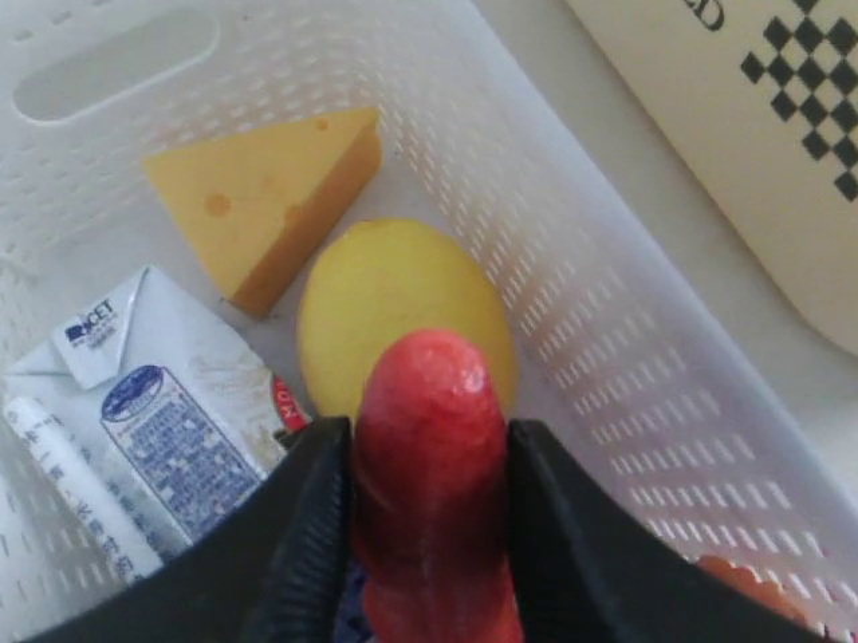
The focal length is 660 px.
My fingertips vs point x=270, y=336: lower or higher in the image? The fingertips are lower in the image.
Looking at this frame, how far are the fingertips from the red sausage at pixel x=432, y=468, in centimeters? The red sausage at pixel x=432, y=468 is 2.5 cm away.
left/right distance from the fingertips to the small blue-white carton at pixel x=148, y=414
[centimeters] Something like 6.4 cm left.
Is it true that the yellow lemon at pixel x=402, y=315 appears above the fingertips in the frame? Yes.
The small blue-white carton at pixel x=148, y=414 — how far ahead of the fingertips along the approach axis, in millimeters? Approximately 29 mm.
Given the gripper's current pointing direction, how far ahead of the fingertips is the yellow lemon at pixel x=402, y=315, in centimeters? Around 4.3 cm forward.
